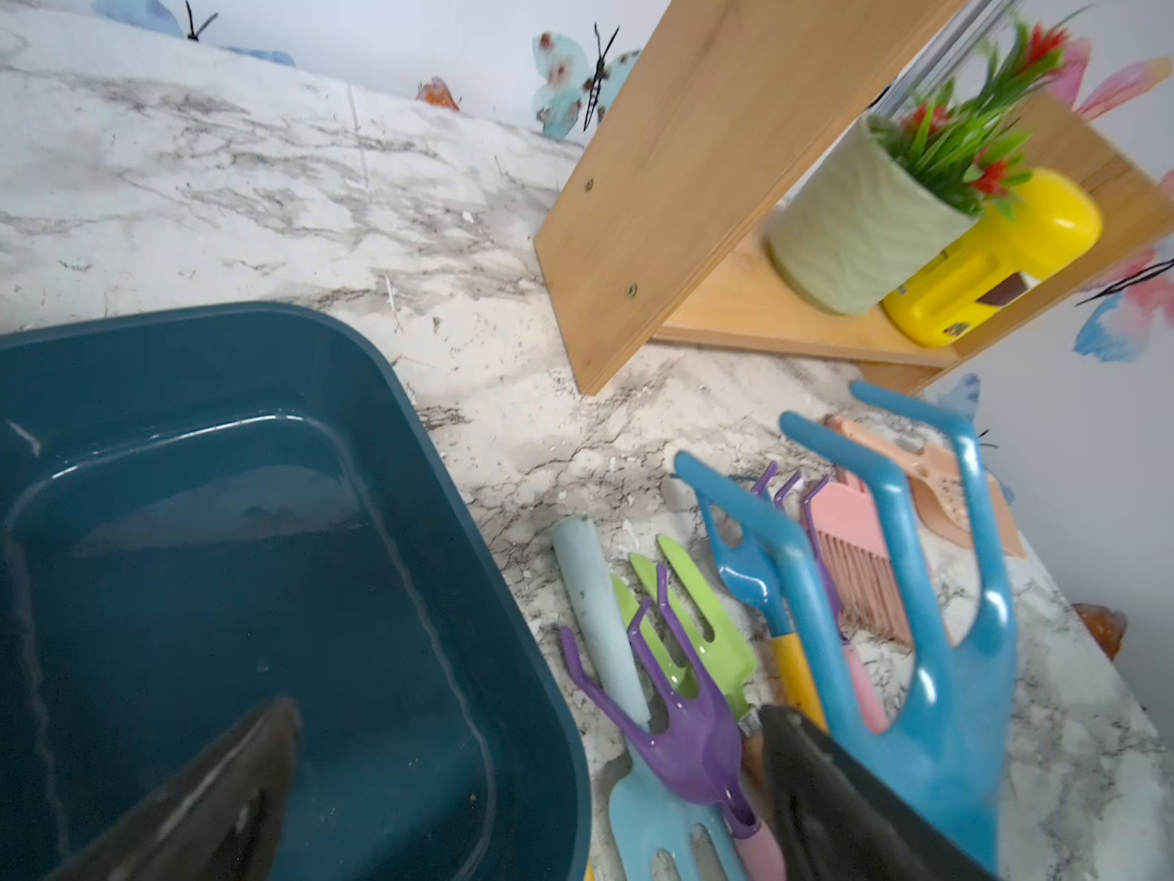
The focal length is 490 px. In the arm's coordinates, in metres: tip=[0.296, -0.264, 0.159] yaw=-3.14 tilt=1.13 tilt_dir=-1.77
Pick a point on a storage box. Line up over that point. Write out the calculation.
Storage box: pixel (133, 359)
Where the gripper would land: (392, 783)
Error right in the picture ≈ -0.131 m
Error up in the picture ≈ 0.127 m
Picture right, in the arm's axes = (cos(yaw), sin(yaw)) = (cos(-3.14), sin(-3.14)) = (-1.000, -0.002)
Picture up, in the arm's axes = (-sin(yaw), cos(yaw)) = (0.002, -1.000)
Move = error right × picture right + error up × picture up = -0.131 × (-1.000, -0.002) + 0.127 × (0.002, -1.000) = (0.131, -0.127) m
Target = tip + move = (0.296, -0.264) + (0.131, -0.127) = (0.427, -0.391) m
Distance to move = √(0.131² + (-0.127)²) = 0.182 m
Lined up already (within 0.02 m)? 0.182 ≥ 0.02, so no
